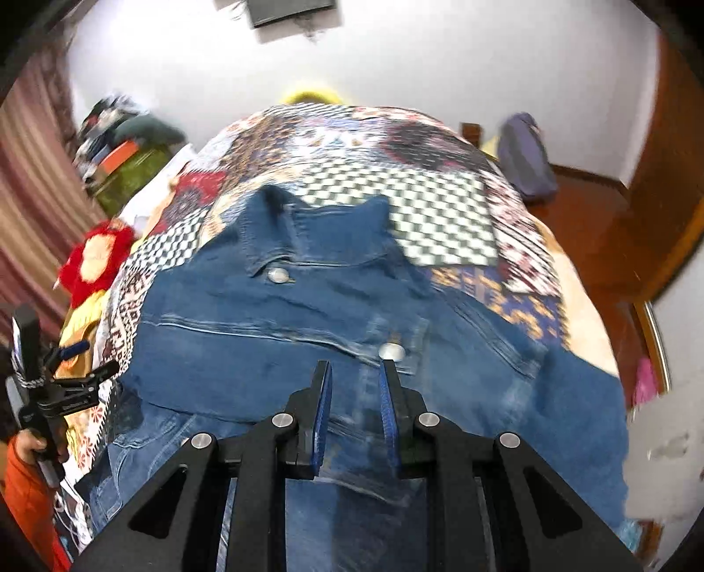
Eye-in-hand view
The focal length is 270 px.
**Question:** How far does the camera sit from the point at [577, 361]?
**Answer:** 15.1 centimeters

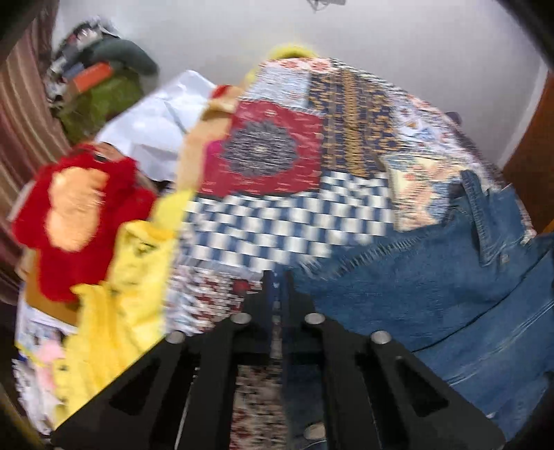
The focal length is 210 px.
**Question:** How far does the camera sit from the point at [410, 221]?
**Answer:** 20.6 centimeters

